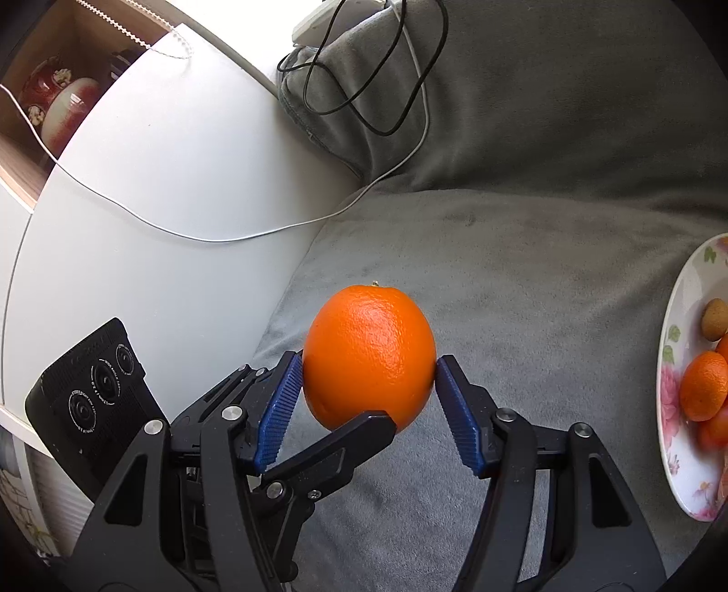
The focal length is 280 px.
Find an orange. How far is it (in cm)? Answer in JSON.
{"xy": [370, 342], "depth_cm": 10.5}
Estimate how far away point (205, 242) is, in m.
0.306
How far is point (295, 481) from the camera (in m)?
0.077
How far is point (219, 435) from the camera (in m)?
0.063
